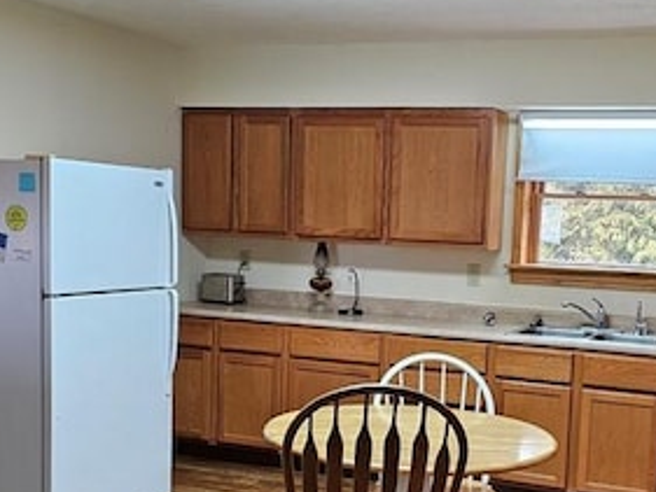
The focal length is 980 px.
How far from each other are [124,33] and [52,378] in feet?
7.27

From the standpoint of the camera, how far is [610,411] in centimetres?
436

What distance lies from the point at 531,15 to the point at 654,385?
1.75m

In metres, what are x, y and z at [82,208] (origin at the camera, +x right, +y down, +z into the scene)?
(-0.95, -0.14, 3.95)

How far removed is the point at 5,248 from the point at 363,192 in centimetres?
201

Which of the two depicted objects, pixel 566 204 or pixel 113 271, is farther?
pixel 566 204

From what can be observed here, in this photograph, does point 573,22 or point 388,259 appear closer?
point 573,22

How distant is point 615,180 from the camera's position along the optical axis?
4.86 m

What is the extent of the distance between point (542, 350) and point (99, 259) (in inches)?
80.0

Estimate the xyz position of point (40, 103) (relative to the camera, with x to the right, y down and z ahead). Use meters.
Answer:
(-1.33, -0.65, 4.79)

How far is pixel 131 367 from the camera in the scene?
424 cm

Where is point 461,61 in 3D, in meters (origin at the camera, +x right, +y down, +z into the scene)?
(0.70, -0.96, 5.16)

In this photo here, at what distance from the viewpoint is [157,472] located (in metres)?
4.43

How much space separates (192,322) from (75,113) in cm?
123

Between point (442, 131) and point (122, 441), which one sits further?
point (442, 131)

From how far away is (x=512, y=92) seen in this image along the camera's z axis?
5042 millimetres

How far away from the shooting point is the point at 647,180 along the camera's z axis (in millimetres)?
4809

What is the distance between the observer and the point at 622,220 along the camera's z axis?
4993 mm

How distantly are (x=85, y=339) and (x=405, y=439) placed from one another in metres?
1.58

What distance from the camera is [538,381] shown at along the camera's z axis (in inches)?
178

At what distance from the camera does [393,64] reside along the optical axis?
5315 millimetres
